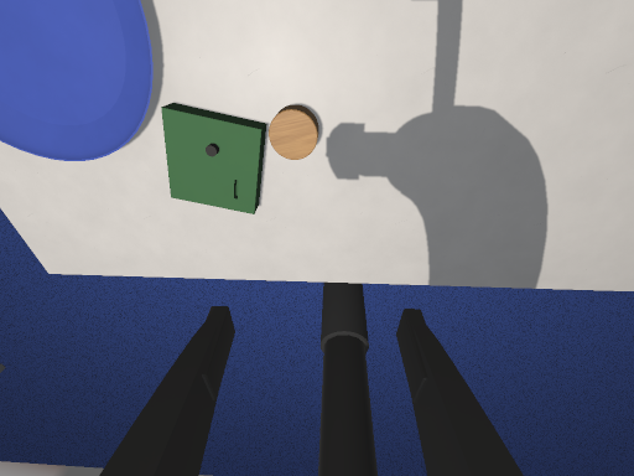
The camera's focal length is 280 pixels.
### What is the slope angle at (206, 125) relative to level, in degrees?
0 deg

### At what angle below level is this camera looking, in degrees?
55 deg

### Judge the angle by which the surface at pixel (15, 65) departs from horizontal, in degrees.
0 deg

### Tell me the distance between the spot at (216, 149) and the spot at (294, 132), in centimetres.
8.7 centimetres

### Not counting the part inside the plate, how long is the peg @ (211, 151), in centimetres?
0.9 centimetres

